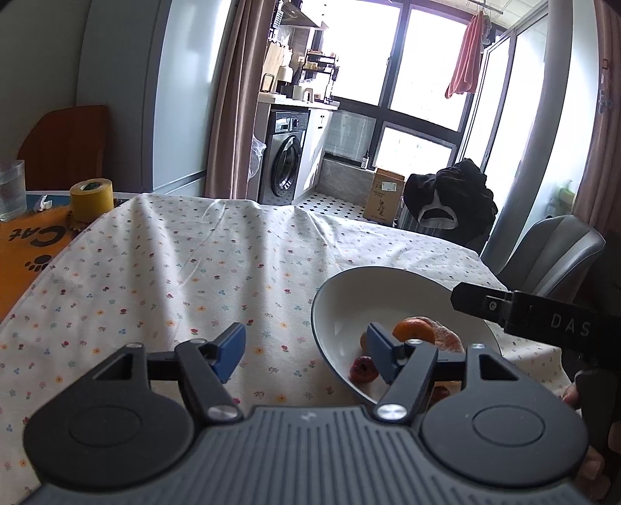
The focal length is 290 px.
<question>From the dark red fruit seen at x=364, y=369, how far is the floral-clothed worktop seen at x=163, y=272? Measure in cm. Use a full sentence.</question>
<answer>Measured in 3D, the distance from the dark red fruit seen at x=364, y=369 to the floral-clothed worktop seen at x=163, y=272 is 22.8 cm.</answer>
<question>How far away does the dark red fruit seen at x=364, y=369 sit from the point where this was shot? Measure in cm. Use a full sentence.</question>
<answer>Judging by eye, the dark red fruit seen at x=364, y=369 is 22.8 cm from the camera.</answer>
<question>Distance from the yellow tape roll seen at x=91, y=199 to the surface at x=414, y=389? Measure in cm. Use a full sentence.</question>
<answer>Measured point to point, the surface at x=414, y=389 and the yellow tape roll seen at x=91, y=199 are 48.8 cm apart.</answer>
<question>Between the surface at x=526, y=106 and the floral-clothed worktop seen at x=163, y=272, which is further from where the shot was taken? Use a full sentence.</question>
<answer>Seen from the camera, of the floral-clothed worktop seen at x=163, y=272 and the surface at x=526, y=106 the further one is the surface at x=526, y=106.</answer>
